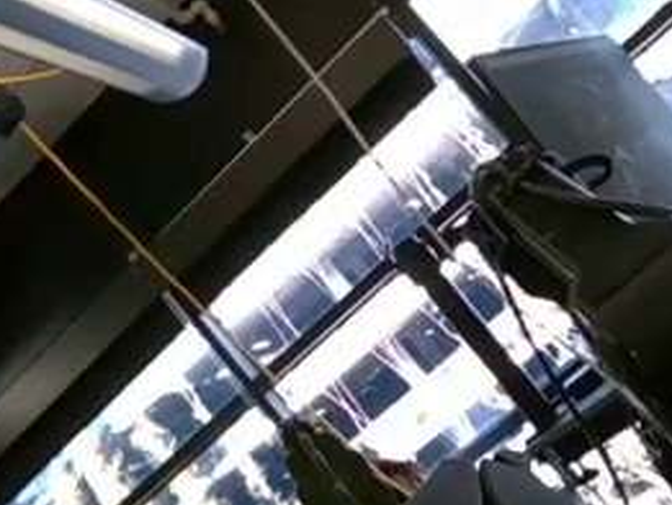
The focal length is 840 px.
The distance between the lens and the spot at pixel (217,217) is 317.6 cm.
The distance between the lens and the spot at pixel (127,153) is 326.7 cm.
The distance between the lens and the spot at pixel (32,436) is 366.7 cm.
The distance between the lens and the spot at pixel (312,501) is 65.2 cm.
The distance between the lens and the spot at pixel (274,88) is 308.5 cm.
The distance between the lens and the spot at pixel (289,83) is 306.8 cm.
